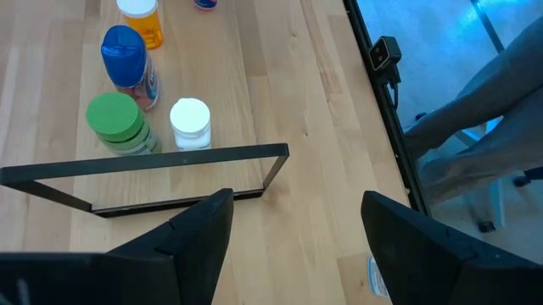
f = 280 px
Prompt: Moving your eyes downward from the top of the picture, which do you hit first: the ribbed cap at (x=115, y=119) or the blue-capped bottle at (x=125, y=55)?
[A] the ribbed cap
[B] the blue-capped bottle
Response: B

Prompt: Suppose I mirror this picture across its horizontal axis. Would the ribbed cap at (x=115, y=119) then appear on the right or left?
[A] left
[B] right
Response: A

